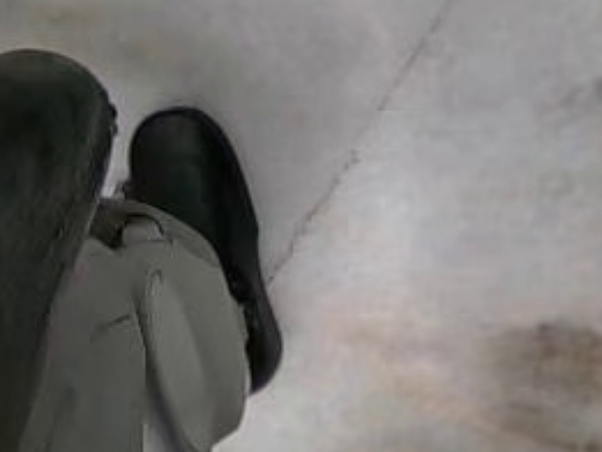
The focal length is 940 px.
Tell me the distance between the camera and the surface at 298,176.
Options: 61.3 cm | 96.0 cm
61.3 cm

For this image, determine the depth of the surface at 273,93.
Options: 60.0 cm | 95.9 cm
60.0 cm

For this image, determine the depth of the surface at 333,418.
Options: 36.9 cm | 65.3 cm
65.3 cm

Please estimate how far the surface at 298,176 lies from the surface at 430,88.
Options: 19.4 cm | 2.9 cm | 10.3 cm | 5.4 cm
10.3 cm

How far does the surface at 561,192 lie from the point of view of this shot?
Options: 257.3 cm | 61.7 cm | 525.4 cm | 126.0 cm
61.7 cm

